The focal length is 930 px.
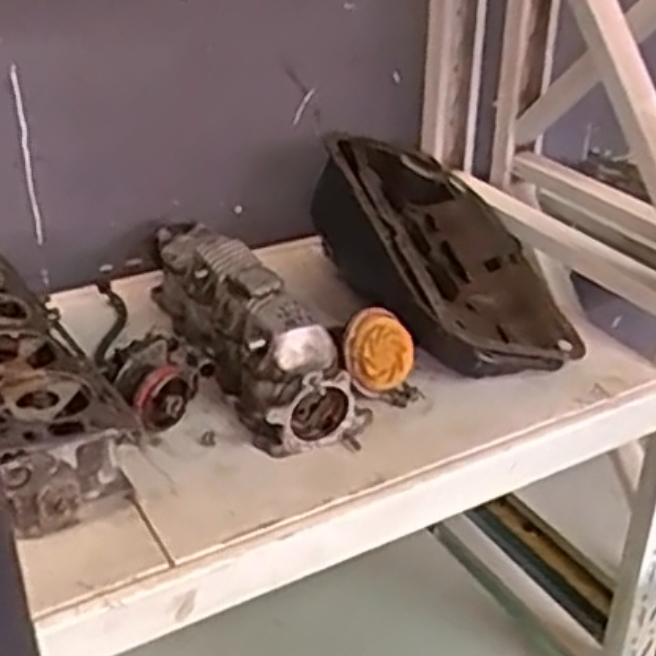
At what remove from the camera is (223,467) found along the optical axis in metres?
1.027

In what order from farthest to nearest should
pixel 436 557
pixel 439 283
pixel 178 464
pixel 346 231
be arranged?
pixel 436 557, pixel 346 231, pixel 439 283, pixel 178 464

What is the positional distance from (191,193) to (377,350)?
53.6 cm

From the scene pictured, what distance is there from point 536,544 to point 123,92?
119.3cm

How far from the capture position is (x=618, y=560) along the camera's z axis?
1.680m

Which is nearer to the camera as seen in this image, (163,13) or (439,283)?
(439,283)

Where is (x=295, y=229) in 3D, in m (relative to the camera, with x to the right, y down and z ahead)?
(-0.051, -0.155, 1.470)

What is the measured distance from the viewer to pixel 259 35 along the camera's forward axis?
1.432 metres

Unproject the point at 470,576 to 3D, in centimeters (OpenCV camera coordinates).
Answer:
(26.0, 45.3, 169.4)

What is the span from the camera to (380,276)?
1.255 metres

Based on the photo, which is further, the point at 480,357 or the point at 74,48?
the point at 74,48

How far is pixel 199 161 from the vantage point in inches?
58.60

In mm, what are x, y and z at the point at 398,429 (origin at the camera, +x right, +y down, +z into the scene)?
(81, 118, 1080)

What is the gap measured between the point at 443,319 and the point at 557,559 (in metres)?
0.898

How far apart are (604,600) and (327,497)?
1.007m

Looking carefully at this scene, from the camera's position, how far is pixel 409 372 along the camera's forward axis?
3.699 ft

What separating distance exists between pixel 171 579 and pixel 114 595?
5.4cm

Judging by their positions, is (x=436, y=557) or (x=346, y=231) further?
(x=436, y=557)

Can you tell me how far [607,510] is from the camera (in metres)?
1.701

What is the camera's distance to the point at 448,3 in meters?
1.635

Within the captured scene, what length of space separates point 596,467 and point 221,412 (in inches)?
34.04

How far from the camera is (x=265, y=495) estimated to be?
0.984 m

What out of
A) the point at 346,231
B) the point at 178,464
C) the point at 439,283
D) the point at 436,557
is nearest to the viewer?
the point at 178,464
